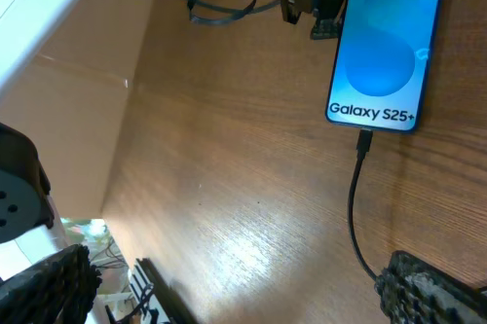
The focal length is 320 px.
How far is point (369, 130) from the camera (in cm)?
28.8
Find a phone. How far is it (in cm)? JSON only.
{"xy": [390, 18], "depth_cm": 28.1}
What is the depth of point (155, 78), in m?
0.75
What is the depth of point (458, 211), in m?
0.23
